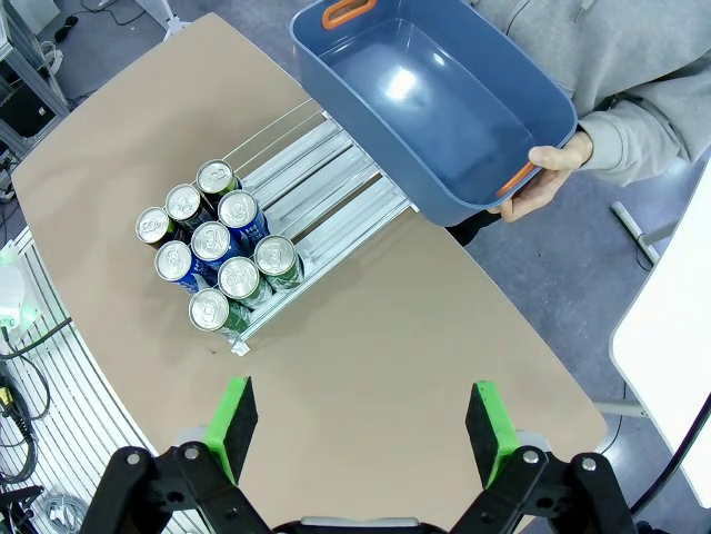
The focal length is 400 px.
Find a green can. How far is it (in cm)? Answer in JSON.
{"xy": [278, 258], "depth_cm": 47.9}
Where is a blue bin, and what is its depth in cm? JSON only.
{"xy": [428, 86], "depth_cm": 45.2}
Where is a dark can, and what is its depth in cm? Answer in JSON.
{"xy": [179, 267], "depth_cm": 47.0}
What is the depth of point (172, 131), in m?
0.66
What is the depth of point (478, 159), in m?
0.44
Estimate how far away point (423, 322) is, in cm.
61.3
